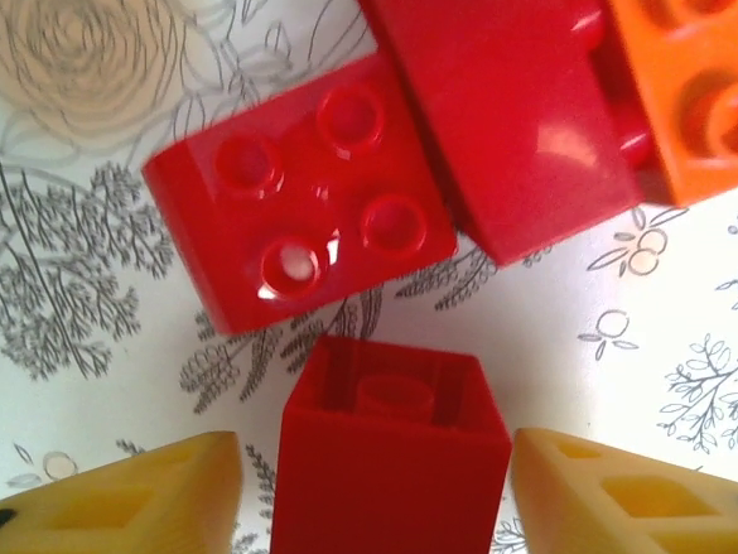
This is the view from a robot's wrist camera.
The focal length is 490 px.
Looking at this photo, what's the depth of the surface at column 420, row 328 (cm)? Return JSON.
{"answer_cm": 9.6}
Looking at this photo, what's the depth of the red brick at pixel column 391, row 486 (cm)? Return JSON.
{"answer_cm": 6.9}
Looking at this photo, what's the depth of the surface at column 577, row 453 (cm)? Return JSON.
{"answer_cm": 7.9}
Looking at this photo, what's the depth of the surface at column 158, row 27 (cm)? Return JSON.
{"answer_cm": 8.7}
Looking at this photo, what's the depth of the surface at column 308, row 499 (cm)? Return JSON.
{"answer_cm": 7.0}
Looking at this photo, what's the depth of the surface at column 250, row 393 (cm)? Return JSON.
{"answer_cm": 10.1}
